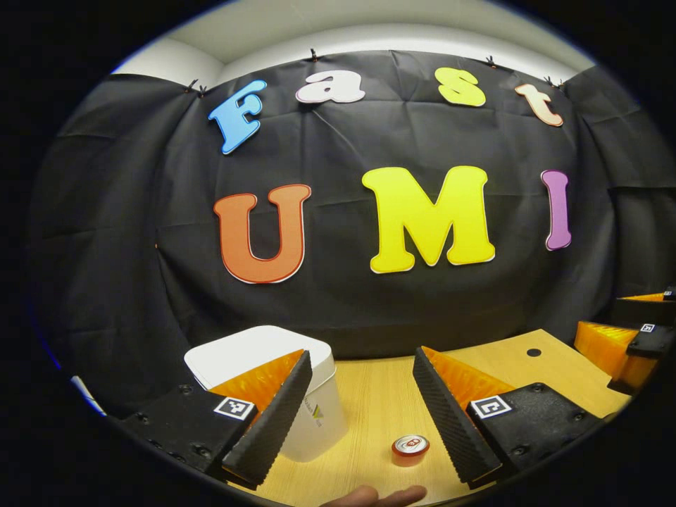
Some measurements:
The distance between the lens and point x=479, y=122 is 47.2cm.
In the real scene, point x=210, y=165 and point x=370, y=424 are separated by 94.2cm, point to point.
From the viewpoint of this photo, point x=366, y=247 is 53.9cm away.
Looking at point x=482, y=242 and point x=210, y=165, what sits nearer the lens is point x=482, y=242.
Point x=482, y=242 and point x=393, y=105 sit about 51.6cm from each other.
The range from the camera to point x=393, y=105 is 52.0cm.
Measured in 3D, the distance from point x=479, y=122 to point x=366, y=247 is 57.0cm.
